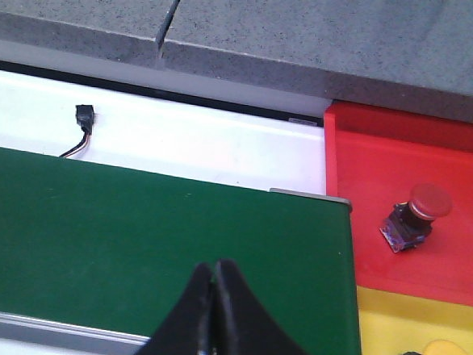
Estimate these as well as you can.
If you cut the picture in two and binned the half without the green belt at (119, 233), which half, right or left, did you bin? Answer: right
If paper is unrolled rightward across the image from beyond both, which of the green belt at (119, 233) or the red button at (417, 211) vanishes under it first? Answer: the green belt
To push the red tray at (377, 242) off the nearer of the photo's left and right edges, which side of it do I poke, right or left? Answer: left
